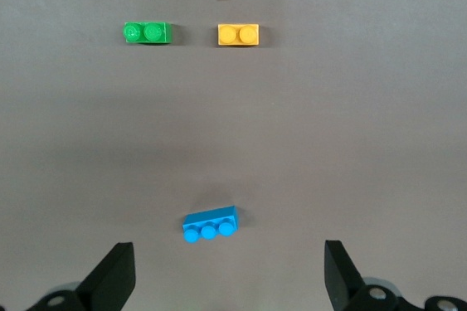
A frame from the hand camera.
### If the robot turns its camera a little to the left, does the green two-stud brick located at [147, 32] move toward the middle of the view?
Options: yes | no
yes

### If this image were displayed mirrored, would the green two-stud brick located at [147, 32] show up on the left or right half?
Options: right | left
right

### Treating the picture as a map oriented with south at the top, which is further south: the blue three-stud brick located at [210, 225] or the yellow block located at [237, 35]?
Options: the blue three-stud brick | the yellow block
the yellow block

